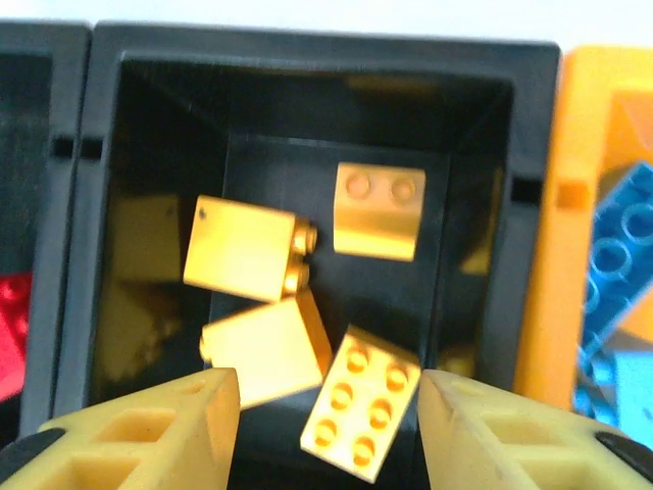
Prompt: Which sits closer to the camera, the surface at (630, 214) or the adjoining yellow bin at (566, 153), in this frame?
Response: adjoining yellow bin at (566, 153)

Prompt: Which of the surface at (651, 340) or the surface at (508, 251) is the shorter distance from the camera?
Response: surface at (508, 251)

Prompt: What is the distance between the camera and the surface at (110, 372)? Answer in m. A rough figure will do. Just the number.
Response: 0.12

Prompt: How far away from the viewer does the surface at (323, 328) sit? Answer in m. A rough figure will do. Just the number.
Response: 0.17

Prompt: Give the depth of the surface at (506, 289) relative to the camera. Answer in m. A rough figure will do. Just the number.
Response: 0.09

